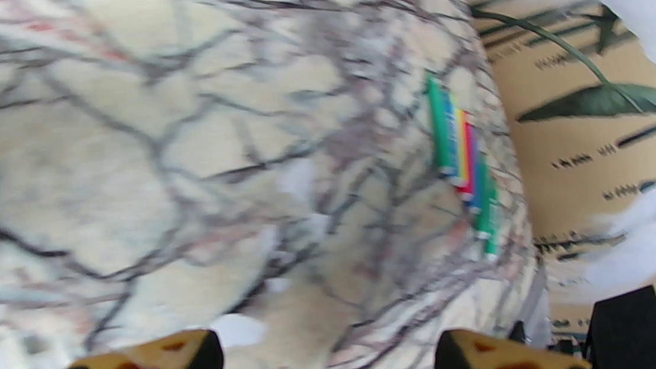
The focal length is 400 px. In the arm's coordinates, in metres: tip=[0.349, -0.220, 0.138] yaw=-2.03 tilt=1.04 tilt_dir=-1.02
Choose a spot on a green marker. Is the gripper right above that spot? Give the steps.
Green marker: pixel (434, 92)
Where the gripper would land: (143, 304)
Error right in the image ≈ 0.294 m
Error up in the image ≈ 0.225 m
Image right, in the arm's axes = (cos(yaw), sin(yaw)) = (cos(-2.03), sin(-2.03)) = (-0.443, -0.896)
Image up, in the arm's axes = (-sin(yaw), cos(yaw)) = (0.896, -0.443)
Move = error right · image right + error up · image up = 0.294 · (-0.443, -0.896) + 0.225 · (0.896, -0.443) = (0.071, -0.363) m
Goal = tip + move = (0.349, -0.220) + (0.071, -0.363) = (0.420, -0.583) m
Length of the move = √(0.071² + (-0.363)²) = 0.370 m
Lined up (within 0.02 m)? 0.370 ≥ 0.02, so no
